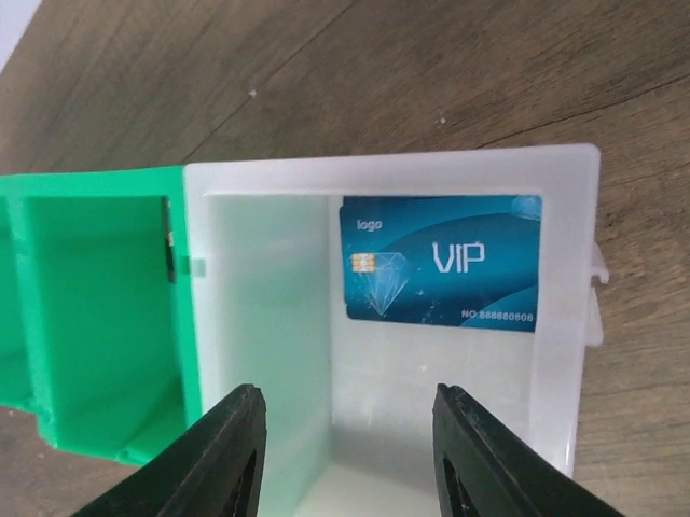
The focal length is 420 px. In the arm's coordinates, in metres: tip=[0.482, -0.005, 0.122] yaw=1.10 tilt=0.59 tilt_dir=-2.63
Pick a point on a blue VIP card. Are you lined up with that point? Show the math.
Blue VIP card: at (440, 260)
Where the gripper would land: (460, 315)
Gap right in the picture ≈ -0.009 m
Gap up in the picture ≈ 0.024 m
Picture right, in the arm's axes = (cos(yaw), sin(yaw)) = (cos(1.10), sin(1.10)) = (0.454, 0.891)
Picture up, in the arm's axes = (-sin(yaw), cos(yaw)) = (-0.891, 0.454)
Move = gap right × picture right + gap up × picture up = -0.009 × (0.454, 0.891) + 0.024 × (-0.891, 0.454) = (-0.025, 0.003) m
New position = tip + move = (0.482, -0.005) + (-0.025, 0.003) = (0.457, -0.002) m
Length of the move = √((-0.025)² + 0.003²) = 0.025 m
Lined up (within 0.02 m)? 0.025 ≥ 0.02, so no
